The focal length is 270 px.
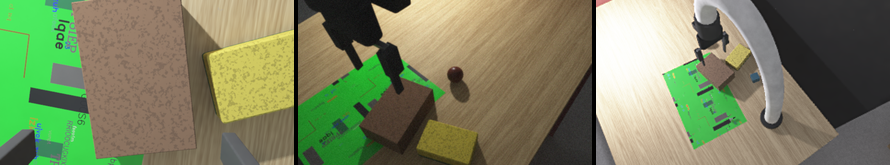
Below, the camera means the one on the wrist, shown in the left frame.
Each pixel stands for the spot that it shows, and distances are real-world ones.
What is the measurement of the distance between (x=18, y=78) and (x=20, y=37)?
0.146 ft

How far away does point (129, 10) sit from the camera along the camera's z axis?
230 mm

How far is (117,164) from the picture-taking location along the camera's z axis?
30.6cm

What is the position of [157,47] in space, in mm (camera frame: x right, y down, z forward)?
(9, -30, 234)

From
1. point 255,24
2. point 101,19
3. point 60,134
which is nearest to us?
point 101,19

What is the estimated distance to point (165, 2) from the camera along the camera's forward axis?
0.228 m

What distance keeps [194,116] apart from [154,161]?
68 millimetres

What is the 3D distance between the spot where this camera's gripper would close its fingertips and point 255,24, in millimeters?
210

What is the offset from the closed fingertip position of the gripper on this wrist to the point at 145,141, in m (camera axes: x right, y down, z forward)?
(0.008, 0.024, 0.116)

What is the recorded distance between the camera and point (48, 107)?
300 millimetres

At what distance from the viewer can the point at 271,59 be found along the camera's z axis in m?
0.251

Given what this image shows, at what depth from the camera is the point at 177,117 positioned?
0.242 metres

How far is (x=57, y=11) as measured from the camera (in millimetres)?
285

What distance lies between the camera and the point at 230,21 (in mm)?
279

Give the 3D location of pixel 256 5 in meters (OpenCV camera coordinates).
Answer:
(0.111, -0.078, 0.276)

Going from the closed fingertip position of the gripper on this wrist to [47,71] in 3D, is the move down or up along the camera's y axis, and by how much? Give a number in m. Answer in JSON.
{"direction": "up", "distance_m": 0.041}

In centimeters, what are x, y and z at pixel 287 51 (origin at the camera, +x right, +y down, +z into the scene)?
(12.8, -2.9, 25.0)

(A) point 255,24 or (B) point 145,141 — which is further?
(A) point 255,24

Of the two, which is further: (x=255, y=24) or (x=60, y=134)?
(x=60, y=134)

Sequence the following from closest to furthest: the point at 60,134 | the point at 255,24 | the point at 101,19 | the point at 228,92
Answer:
the point at 101,19 → the point at 228,92 → the point at 255,24 → the point at 60,134

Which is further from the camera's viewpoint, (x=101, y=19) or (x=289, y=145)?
(x=289, y=145)

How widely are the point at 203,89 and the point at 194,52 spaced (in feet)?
0.135

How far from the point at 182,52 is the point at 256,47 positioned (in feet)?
0.238

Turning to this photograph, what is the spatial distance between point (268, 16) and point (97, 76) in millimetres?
181

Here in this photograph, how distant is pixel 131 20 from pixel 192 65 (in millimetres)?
90

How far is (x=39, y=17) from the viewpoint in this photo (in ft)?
0.939

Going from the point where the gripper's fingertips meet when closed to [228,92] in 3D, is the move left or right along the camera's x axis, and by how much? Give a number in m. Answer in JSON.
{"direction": "right", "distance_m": 0.086}
